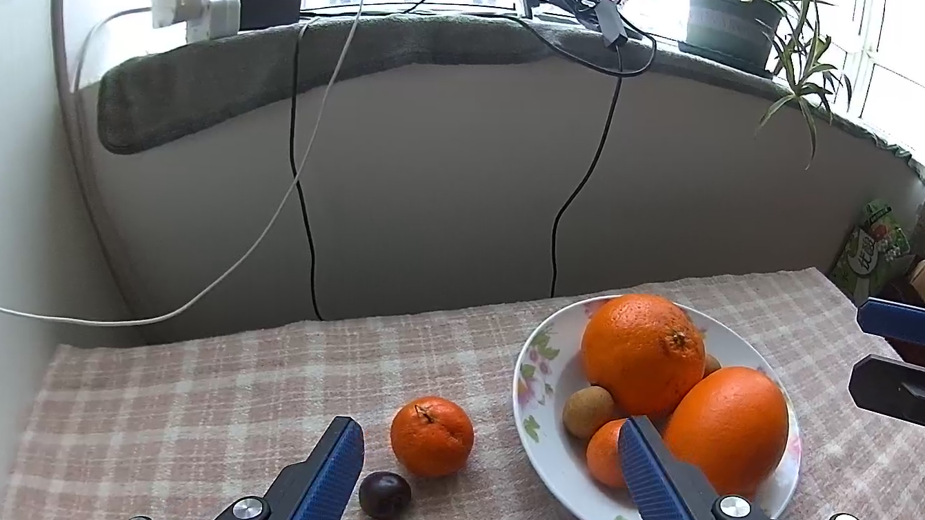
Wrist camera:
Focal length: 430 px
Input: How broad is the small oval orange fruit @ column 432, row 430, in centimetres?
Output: about 4.1 centimetres
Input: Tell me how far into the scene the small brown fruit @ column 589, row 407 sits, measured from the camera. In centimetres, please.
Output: about 21.0 centimetres
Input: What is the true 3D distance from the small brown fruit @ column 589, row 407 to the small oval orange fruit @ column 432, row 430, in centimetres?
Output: about 8.0 centimetres
